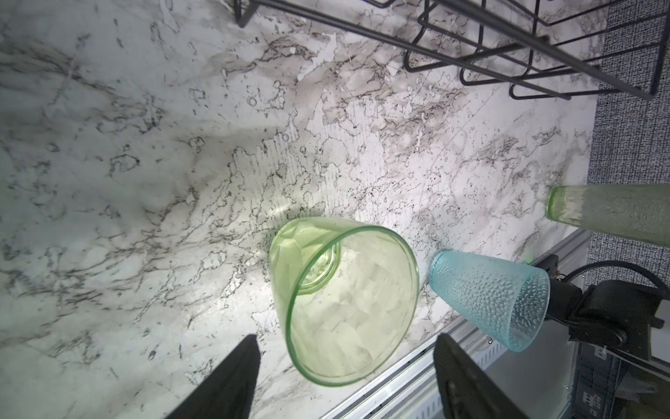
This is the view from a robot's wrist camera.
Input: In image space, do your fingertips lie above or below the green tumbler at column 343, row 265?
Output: below
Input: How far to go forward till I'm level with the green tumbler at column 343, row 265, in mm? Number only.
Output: 116
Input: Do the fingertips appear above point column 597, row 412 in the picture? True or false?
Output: true
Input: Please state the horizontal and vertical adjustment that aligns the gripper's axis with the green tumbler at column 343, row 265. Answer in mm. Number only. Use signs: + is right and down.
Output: 1, 51
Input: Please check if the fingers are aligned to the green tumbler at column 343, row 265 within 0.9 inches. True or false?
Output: false
